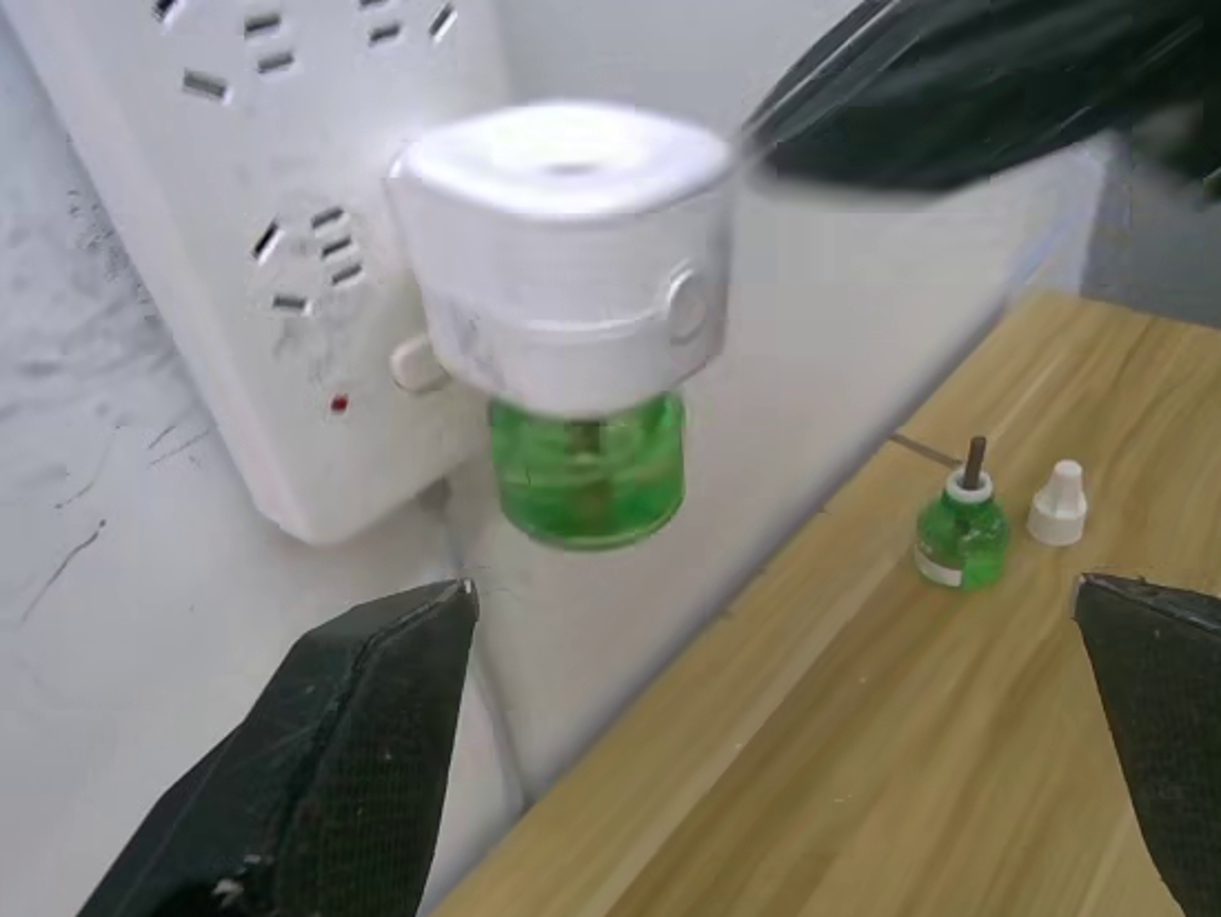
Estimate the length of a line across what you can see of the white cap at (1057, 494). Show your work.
Real size: about 3.9 cm
Opposite edges: (1057, 465), (1057, 545)
Size in pixels = 545 - 465 = 80 px
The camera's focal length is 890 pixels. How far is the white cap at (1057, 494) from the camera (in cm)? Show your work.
Distance from the camera = focal length * real size / size in pixels = 890 * 3.9 / 80 = 43.4 cm
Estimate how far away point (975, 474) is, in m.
0.39
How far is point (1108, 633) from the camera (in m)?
0.10
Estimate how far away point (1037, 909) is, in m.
0.29
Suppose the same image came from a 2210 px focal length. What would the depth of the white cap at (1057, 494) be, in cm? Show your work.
Distance from the camera = focal length * real size / size in pixels = 2210 * 3.9 / 80 = 107.7 cm
